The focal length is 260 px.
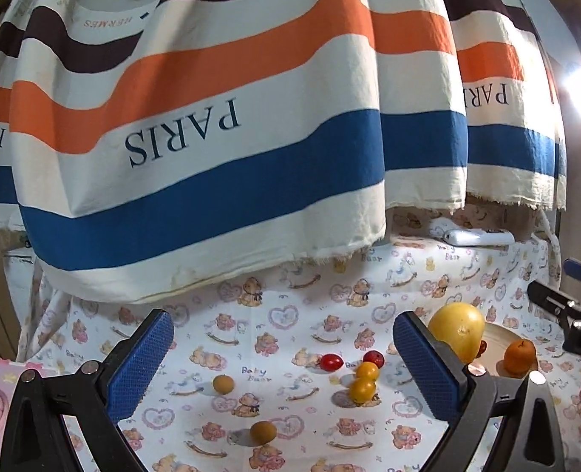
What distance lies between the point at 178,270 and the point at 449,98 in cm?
34.1

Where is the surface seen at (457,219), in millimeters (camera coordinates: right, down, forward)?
(327, -33, 436)

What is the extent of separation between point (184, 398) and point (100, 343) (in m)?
0.146

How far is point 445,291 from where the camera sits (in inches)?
13.07

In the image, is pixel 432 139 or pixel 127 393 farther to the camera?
pixel 432 139

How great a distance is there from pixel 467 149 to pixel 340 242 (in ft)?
0.655

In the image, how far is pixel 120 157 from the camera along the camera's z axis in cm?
20.7

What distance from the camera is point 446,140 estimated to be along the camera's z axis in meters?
0.233

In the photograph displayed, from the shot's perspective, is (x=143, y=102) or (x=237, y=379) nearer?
(x=143, y=102)

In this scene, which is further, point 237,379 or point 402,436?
point 237,379

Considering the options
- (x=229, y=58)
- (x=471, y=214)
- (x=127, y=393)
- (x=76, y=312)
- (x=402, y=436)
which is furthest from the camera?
(x=471, y=214)

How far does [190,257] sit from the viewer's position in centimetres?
23.5

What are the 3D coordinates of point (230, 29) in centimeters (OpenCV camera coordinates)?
(-6.3, -22.6, 21.4)

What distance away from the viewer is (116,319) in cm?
27.0

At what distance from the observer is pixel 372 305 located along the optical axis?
1.033 ft

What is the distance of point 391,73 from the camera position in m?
0.240

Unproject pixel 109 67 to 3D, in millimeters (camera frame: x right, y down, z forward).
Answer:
(-236, -223, 226)

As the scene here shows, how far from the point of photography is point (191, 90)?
224 mm

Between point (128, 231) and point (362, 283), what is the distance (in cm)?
27.3

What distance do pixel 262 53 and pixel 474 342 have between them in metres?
0.388

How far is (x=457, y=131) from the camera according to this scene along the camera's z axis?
9.02 inches

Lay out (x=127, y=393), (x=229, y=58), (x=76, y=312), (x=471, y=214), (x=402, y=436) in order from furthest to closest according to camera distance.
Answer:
(x=471, y=214) > (x=76, y=312) > (x=229, y=58) > (x=402, y=436) > (x=127, y=393)

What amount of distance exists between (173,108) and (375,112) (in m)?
0.193
